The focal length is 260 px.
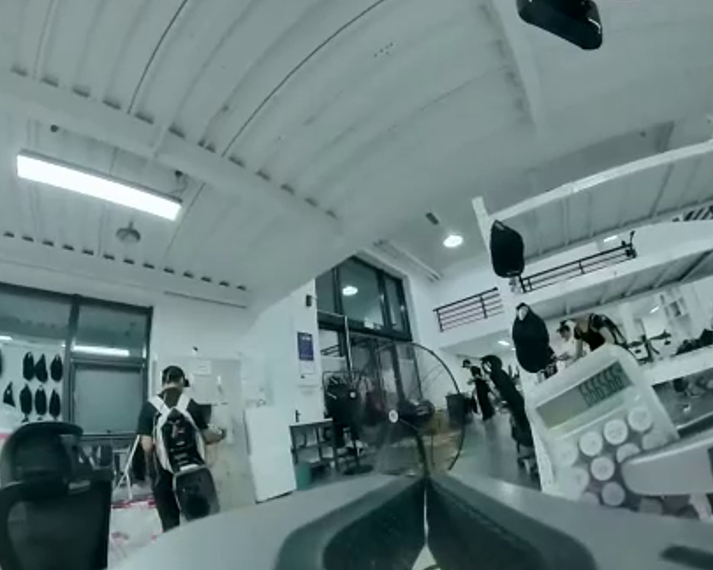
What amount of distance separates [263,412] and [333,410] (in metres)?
1.25

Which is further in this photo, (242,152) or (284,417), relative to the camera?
(284,417)

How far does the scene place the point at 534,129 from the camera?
155.6 cm

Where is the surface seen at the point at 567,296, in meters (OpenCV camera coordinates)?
(0.847, 0.009, 0.869)

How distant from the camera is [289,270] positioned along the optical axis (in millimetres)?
3198

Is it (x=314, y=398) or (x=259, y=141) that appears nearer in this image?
(x=259, y=141)

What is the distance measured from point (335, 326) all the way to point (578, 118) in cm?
472.9

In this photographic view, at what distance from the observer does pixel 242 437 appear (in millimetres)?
2557

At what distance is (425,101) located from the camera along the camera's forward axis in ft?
5.33

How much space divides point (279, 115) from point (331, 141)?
405 millimetres

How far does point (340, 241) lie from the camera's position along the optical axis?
8.797ft

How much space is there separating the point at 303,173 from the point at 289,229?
70.9 cm

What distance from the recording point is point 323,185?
229.0cm

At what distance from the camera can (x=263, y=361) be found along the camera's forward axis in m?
3.52

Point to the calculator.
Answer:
[610,419]

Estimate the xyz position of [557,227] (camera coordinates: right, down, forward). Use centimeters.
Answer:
(105.2, -36.7, 119.6)

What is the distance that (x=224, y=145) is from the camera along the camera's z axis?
5.978ft
